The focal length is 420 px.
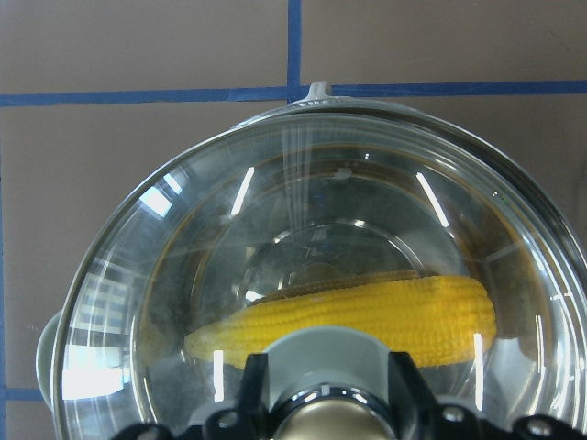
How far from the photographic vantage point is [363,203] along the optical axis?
26.6cm

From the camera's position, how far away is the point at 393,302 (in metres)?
0.23

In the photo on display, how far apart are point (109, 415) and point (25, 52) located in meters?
0.29

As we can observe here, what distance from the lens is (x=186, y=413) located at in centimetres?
24.0

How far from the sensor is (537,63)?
1.036 ft

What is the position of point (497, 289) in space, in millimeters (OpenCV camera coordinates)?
(103, 38, 220)

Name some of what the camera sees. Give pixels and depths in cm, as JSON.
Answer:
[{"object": "lid", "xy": [303, 212], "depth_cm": 27.2}, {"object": "corn", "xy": [368, 321], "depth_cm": 23.3}]

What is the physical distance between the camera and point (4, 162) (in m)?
0.34

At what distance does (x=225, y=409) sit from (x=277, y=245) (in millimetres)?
171

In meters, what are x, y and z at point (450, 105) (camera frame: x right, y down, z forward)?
(0.114, -0.084, 0.319)

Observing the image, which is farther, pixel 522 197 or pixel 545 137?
pixel 545 137

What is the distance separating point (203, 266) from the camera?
0.26 meters

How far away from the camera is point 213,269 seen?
26.4cm

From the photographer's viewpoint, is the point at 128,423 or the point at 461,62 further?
the point at 461,62

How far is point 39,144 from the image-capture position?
0.34 m

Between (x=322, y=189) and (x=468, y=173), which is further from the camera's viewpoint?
(x=322, y=189)

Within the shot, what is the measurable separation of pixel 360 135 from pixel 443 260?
10.0 cm

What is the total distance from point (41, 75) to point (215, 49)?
14.1 centimetres
